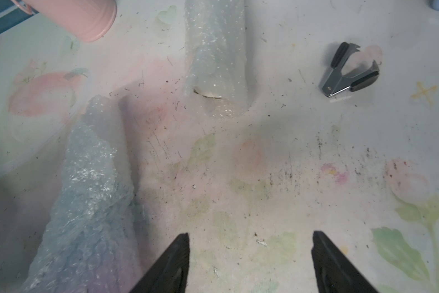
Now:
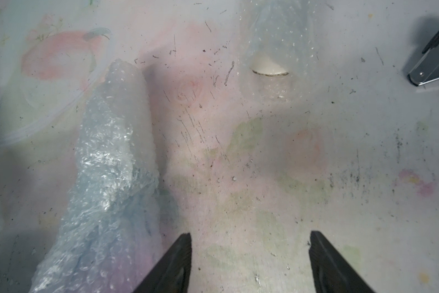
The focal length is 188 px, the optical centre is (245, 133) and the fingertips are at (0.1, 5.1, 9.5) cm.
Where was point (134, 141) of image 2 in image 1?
[116, 159]
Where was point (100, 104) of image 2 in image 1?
[87, 131]
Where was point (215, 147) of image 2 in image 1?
[178, 161]
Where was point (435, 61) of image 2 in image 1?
[337, 77]
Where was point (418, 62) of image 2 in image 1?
[326, 79]
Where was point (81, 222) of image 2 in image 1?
[68, 229]
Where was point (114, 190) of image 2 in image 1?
[98, 200]
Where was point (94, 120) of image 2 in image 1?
[82, 143]
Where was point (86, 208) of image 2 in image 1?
[71, 218]
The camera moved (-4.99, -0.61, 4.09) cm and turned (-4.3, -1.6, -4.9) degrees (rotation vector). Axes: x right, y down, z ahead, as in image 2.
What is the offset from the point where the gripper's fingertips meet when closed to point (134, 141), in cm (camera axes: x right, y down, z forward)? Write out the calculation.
Match in image 1: (116, 159)
Lens distortion: small, but non-square pixels can throw off triangulation
Depth ≈ 16.6 cm
Right of the camera = (x − centre x) × depth / focal length = (134 − 245) × 16.6 / 188 = -9.8 cm
Down from the camera = (y − centre y) × depth / focal length = (141 − 133) × 16.6 / 188 = 0.7 cm
Offset = (right, down, depth) − fingertips = (-9.8, 0.7, 16.6) − (0.1, 5.1, 9.5) = (-9.9, -4.4, 7.1) cm
Between the fingers? no
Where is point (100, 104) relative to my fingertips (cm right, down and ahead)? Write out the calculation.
Match in image 1: (87, 131)
Lens distortion: small, but non-square pixels can throw off triangulation
Depth ≈ 17.3 cm
Right of the camera ≈ -13.4 cm
Down from the camera ≈ -2.5 cm
Offset = (right, down, depth) − fingertips = (-13.4, -2.5, 17.3) − (0.1, 5.1, 9.5) = (-13.5, -7.6, 7.8) cm
Between the fingers? no
